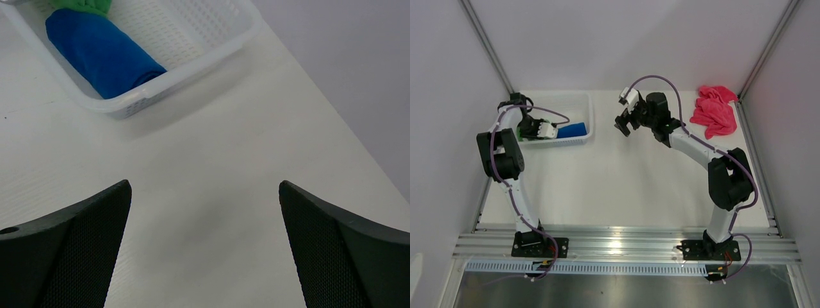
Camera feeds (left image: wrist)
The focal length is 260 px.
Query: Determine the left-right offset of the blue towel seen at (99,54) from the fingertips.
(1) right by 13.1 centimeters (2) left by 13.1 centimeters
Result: 2
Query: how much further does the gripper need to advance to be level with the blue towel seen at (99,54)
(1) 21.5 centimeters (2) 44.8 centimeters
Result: 1
